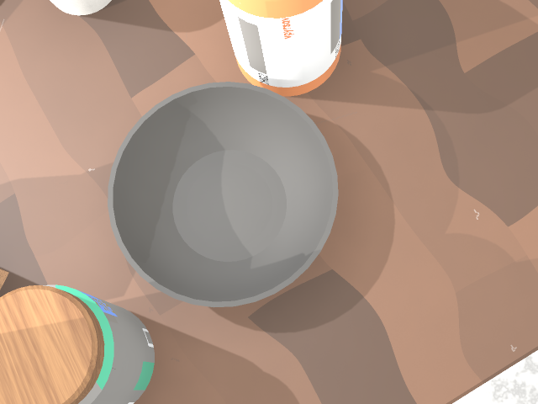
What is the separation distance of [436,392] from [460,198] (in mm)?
114

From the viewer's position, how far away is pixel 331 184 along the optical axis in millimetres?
431

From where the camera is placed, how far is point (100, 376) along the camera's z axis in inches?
14.08

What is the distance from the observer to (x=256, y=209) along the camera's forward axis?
465 millimetres

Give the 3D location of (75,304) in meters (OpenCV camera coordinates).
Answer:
(-0.087, 0.046, 0.349)

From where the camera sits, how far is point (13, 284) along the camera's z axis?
18.50 inches

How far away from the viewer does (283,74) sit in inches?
17.76

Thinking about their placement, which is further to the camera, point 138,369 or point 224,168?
point 224,168

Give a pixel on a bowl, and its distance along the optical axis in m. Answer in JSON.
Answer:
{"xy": [223, 194], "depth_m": 0.469}

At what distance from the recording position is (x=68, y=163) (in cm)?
48.5

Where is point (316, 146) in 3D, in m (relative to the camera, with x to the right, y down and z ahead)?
(0.027, -0.032, 0.442)

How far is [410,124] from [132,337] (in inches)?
8.25

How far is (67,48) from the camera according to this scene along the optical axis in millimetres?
504

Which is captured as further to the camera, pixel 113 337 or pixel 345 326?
pixel 345 326

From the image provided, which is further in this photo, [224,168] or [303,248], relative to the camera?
[224,168]

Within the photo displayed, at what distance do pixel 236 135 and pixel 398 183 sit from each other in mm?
102

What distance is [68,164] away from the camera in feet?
1.59

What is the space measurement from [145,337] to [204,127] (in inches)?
5.06
